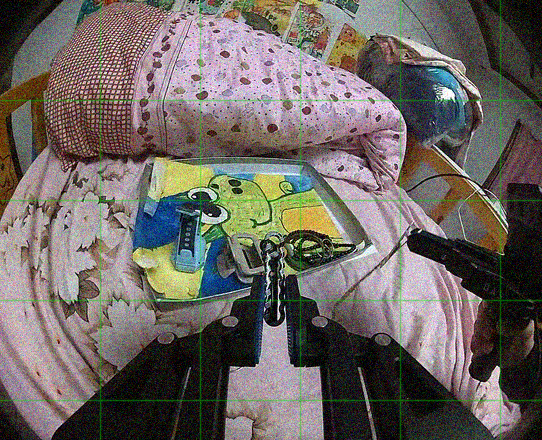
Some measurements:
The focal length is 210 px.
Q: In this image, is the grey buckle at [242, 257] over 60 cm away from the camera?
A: no
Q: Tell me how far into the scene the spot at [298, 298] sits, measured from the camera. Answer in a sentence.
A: The distance from the camera to the spot at [298, 298] is 10 cm.
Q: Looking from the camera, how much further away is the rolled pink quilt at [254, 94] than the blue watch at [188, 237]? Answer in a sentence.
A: Taking the blue watch at [188, 237] as the reference, the rolled pink quilt at [254, 94] is farther away by 9 cm.
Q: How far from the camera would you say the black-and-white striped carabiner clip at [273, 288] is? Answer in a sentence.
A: The distance from the camera to the black-and-white striped carabiner clip at [273, 288] is 12 cm.
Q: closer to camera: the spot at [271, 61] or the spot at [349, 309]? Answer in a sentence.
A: Between the spot at [271, 61] and the spot at [349, 309], the one more in the foreground is the spot at [349, 309].
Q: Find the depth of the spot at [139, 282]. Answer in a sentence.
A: Measured from the camera, the spot at [139, 282] is 20 cm away.
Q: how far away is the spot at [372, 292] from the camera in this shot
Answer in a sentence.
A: The spot at [372, 292] lies at roughly 31 cm from the camera.
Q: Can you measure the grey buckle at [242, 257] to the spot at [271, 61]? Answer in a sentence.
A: Measured point to point, the grey buckle at [242, 257] and the spot at [271, 61] are 38 cm apart.
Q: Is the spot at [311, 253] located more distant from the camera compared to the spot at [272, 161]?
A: no
